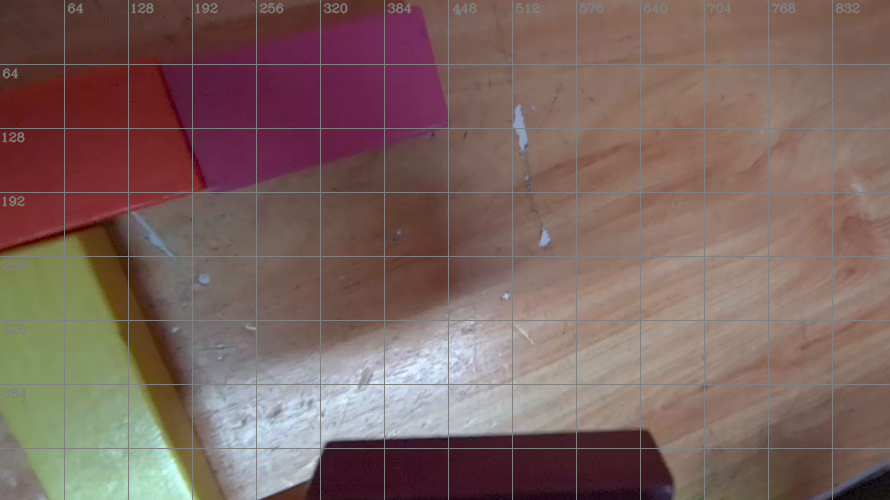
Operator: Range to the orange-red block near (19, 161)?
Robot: Approximately 10.5 cm.
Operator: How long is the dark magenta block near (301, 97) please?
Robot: Approximately 6.0 cm.
